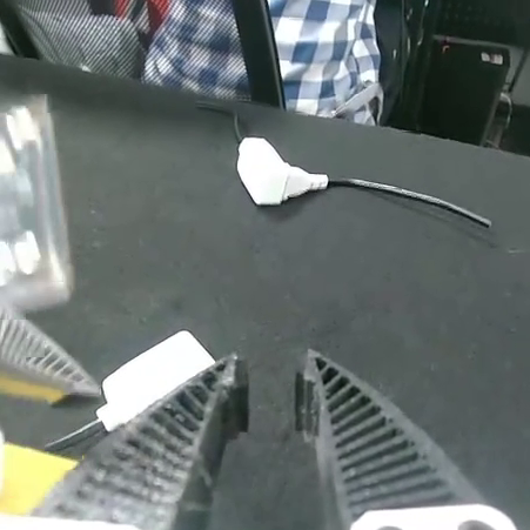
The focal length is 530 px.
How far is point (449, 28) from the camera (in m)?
1.493
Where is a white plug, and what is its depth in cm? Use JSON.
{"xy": [272, 181], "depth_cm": 36.1}
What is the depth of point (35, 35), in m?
0.739
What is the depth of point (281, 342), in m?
0.280
